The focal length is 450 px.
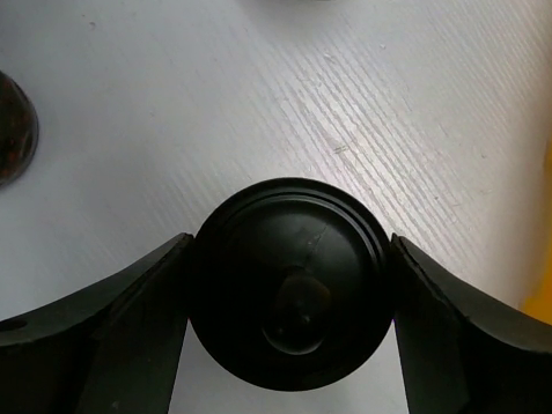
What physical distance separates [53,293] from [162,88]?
0.12 meters

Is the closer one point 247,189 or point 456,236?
point 247,189

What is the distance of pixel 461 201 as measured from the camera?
0.24 m

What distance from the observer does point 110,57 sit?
23.7 centimetres

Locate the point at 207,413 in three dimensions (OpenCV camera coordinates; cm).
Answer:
(-3.4, 10.5, 23.6)

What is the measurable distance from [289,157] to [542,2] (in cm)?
16.5

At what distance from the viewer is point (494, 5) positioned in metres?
0.23

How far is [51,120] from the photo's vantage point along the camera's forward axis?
9.33 inches

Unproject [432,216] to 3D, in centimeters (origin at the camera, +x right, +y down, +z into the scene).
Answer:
(8.3, 0.5, 23.6)

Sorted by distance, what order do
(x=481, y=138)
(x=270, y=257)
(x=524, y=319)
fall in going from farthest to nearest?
(x=481, y=138) → (x=270, y=257) → (x=524, y=319)

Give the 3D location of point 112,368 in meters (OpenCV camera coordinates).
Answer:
(-0.031, 0.031, 0.089)

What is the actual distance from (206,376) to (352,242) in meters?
0.14

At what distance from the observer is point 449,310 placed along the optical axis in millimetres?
84

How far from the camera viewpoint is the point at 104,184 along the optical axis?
0.778 ft

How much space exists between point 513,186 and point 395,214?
0.221ft

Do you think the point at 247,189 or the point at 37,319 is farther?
the point at 247,189

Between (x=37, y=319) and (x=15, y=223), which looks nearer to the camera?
(x=37, y=319)

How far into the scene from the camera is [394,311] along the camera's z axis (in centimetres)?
13.3

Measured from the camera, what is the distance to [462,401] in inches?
2.97

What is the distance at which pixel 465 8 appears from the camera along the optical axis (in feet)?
0.77

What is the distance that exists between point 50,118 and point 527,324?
235 mm

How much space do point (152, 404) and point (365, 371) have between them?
0.15 meters

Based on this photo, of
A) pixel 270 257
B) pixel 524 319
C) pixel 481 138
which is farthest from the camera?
pixel 481 138
